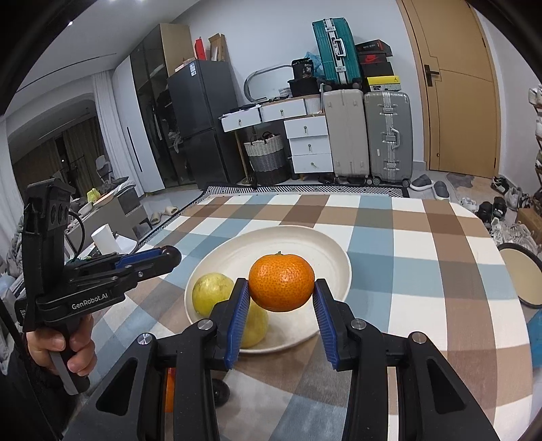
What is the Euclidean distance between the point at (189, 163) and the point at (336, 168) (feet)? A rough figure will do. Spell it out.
five feet
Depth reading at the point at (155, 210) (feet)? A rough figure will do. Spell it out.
seven feet
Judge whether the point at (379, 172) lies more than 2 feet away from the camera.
yep
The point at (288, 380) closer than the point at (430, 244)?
yep
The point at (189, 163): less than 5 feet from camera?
nope
